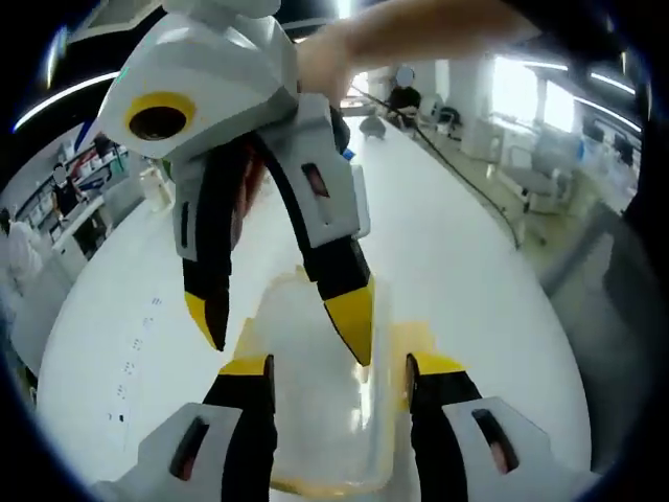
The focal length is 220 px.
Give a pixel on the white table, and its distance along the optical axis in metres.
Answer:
(481, 282), 0.251 metres

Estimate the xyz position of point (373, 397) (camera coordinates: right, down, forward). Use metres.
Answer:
(0.030, 0.133, 0.168)

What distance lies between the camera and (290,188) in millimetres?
91

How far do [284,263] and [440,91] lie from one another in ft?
14.750

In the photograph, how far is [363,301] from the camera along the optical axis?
0.097m

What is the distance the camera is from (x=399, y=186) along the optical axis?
0.473m

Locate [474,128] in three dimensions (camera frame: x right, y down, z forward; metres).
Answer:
(2.164, -2.002, 2.713)

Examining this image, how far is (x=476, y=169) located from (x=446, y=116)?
1.415m

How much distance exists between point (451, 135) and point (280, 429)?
441.3 centimetres

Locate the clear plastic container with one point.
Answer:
(314, 418)

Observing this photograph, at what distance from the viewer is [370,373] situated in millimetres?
187

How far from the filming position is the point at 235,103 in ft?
0.190

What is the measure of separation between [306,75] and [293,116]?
2.7 centimetres

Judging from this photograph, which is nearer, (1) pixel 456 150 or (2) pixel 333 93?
(2) pixel 333 93

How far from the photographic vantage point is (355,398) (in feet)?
0.552

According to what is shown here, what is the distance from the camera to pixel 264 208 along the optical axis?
0.441 metres

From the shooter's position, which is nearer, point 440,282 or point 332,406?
point 332,406

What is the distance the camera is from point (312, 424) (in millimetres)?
151
